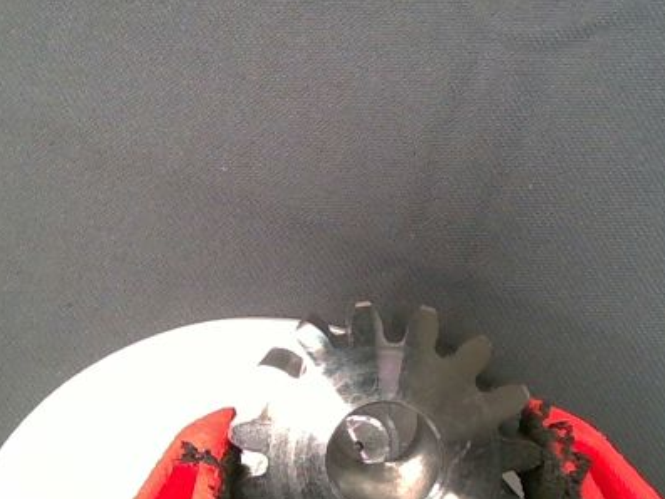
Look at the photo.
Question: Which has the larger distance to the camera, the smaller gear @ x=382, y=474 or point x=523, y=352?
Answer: point x=523, y=352

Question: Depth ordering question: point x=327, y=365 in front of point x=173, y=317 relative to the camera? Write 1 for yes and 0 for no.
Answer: 1

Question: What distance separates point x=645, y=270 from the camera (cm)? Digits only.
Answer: 14.6

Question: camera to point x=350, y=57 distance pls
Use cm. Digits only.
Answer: 14.3

